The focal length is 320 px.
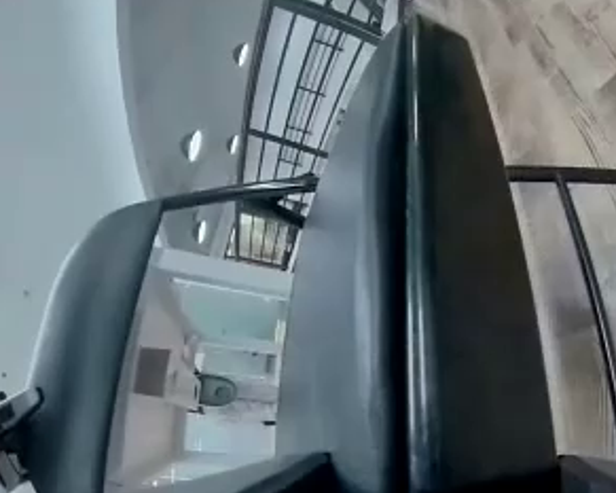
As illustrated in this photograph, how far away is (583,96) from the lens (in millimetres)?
431

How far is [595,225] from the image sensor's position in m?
0.351

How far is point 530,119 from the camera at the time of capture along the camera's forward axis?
1.889ft

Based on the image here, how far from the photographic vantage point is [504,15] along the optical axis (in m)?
0.797

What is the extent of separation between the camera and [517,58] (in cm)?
67.7

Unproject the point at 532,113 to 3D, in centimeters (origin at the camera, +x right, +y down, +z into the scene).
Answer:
(46.1, -32.0, 57.1)

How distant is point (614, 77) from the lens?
1.187 ft

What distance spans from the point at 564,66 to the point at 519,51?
0.745 ft

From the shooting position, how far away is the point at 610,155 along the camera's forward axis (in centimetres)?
34.9

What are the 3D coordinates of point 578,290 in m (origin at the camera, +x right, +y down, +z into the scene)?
(0.398, 0.055, 0.357)

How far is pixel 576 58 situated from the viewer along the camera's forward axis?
0.464 m

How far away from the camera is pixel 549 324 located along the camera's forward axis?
0.399 metres

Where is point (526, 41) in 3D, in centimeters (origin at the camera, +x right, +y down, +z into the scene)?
(51.2, -57.9, 65.5)
